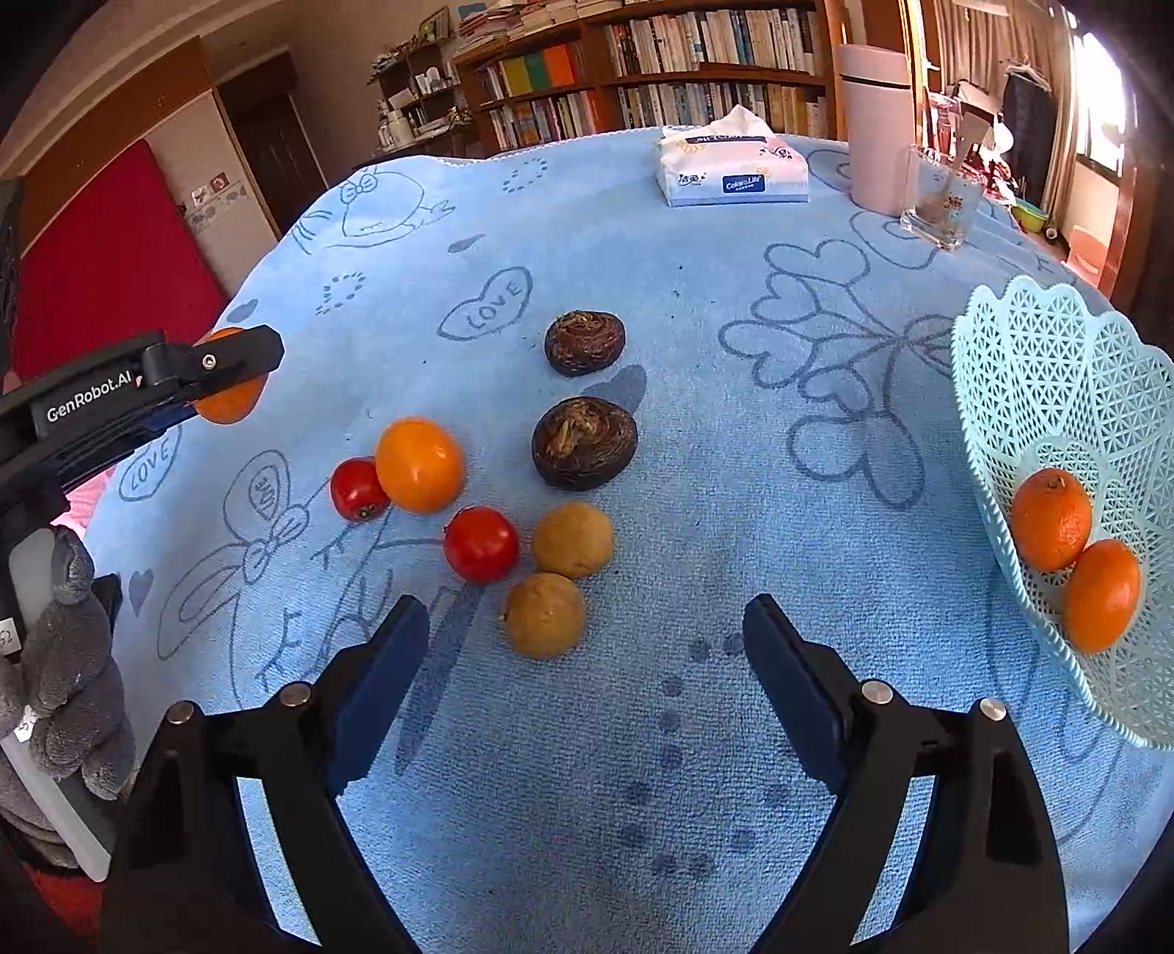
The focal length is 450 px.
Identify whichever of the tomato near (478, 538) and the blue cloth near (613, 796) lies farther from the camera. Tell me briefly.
I think the tomato.
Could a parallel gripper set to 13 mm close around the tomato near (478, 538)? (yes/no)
no
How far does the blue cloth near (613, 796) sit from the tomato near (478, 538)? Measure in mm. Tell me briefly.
Somewhere around 95 mm.
